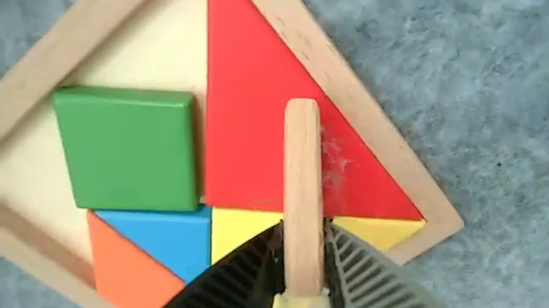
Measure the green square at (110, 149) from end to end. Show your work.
Actual size ≈ 3.5 cm
Edges: (64, 149), (194, 149)
Size in the image = 194 - 64 = 130 px
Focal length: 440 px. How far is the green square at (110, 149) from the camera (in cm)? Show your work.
Distance = focal length · actual size / size in the image = 440 · 3.5 / 130 = 11.8 cm
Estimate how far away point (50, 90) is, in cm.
11.4
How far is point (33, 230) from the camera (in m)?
0.14
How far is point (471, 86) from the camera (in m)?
0.13
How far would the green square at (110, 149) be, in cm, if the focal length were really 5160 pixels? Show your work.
Distance = focal length · actual size / size in the image = 5160 · 3.5 / 130 = 138.9 cm
